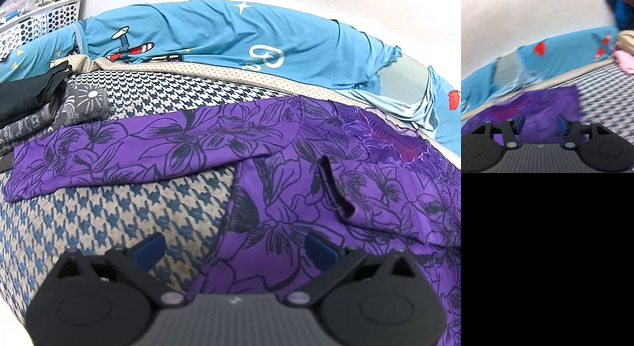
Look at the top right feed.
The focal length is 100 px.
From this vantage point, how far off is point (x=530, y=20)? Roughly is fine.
Its depth is about 0.39 metres.

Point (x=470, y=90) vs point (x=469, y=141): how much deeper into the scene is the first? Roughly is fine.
0.33 metres, approximately.

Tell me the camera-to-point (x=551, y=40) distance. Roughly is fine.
I'd estimate 0.39 metres.

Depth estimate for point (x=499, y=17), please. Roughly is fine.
It's roughly 0.35 metres from the lens.

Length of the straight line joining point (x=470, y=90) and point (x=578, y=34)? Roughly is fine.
Around 0.57 metres.

